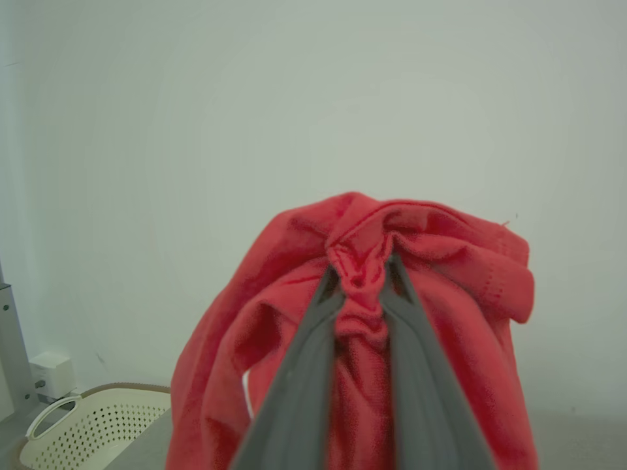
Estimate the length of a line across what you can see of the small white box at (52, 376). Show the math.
Real size ≈ 8.6 cm
Endpoints: (34, 380), (73, 372)
Size in the image = √((73 - 34)² + (380 - 372)²) = 40 px
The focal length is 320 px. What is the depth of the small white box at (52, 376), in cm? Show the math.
Distance from the camera = focal length × real size / size in the image = 320 × 8.6 / 40 = 68.8 cm
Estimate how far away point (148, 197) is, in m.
0.570
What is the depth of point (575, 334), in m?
0.471
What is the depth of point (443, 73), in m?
0.460
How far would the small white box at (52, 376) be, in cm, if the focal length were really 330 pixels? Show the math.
Distance from the camera = focal length × real size / size in the image = 330 × 8.6 / 40 = 71.0 cm
